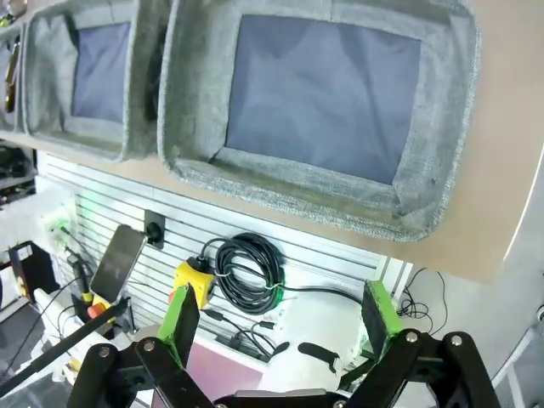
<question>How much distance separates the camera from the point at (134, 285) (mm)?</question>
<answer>742 millimetres</answer>
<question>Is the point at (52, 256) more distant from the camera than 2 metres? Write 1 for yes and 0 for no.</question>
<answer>0</answer>
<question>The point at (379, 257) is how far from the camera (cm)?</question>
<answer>49.7 centimetres</answer>
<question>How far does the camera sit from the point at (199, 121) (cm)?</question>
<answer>35.1 centimetres</answer>
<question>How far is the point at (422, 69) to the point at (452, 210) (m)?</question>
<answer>0.157 metres</answer>
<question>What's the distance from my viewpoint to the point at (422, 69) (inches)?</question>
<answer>10.4 inches</answer>
